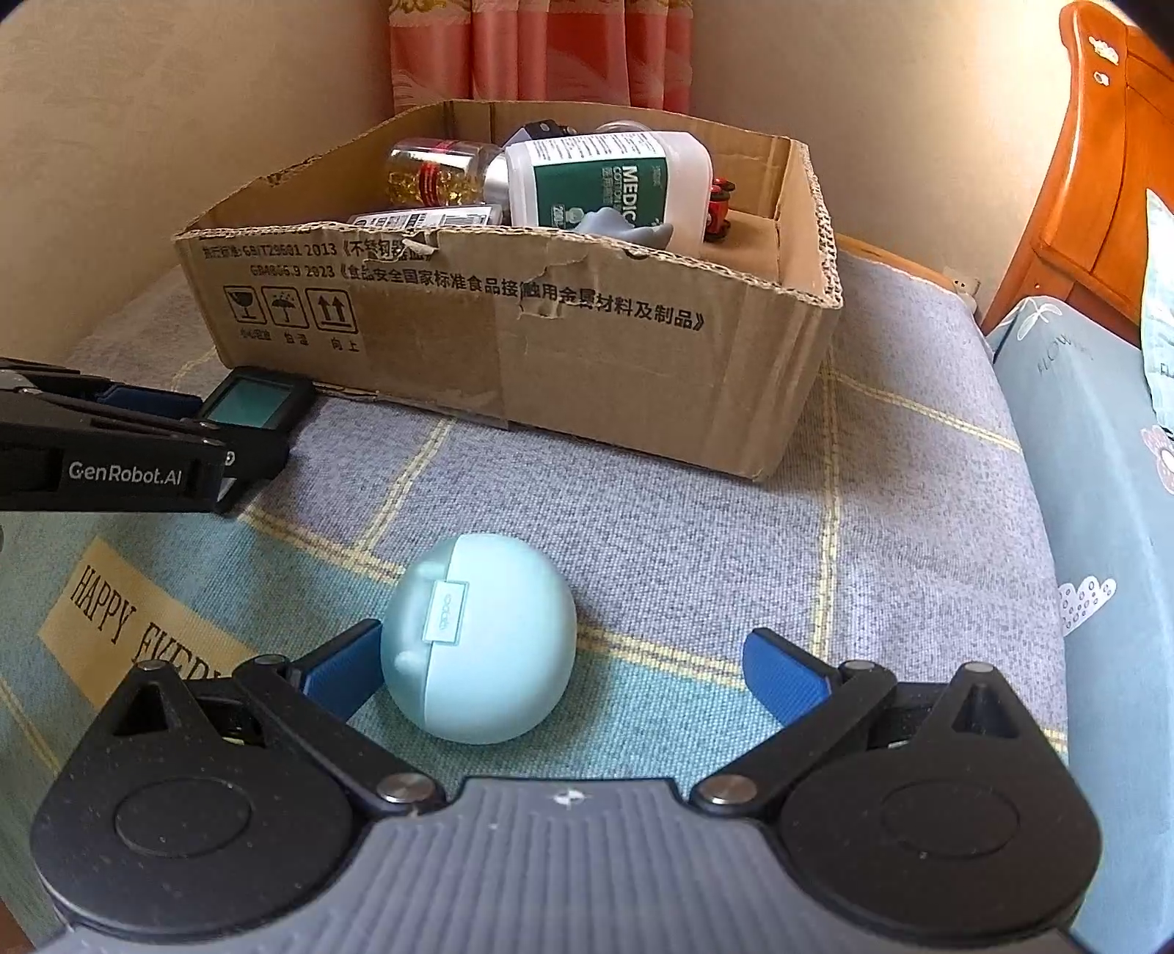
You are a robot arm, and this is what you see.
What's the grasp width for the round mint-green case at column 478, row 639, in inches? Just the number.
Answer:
2.0
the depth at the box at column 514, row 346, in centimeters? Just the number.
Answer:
16.5
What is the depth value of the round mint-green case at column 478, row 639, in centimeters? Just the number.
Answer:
13.0
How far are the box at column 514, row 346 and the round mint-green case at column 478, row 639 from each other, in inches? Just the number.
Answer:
3.5
